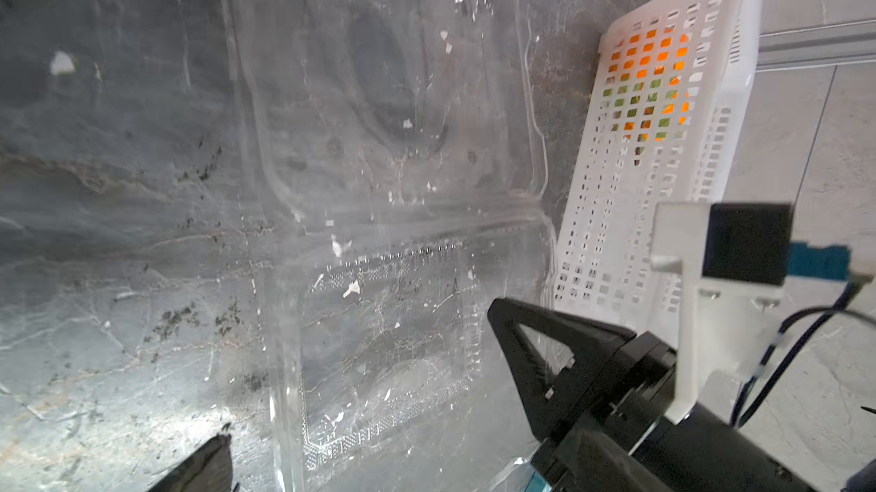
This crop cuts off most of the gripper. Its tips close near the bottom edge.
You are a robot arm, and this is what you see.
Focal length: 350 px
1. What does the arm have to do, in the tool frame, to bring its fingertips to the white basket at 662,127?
8.3 in to the right, then 1.9 in up, then 9.5 in forward.
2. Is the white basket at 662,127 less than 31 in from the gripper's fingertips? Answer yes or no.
Yes.
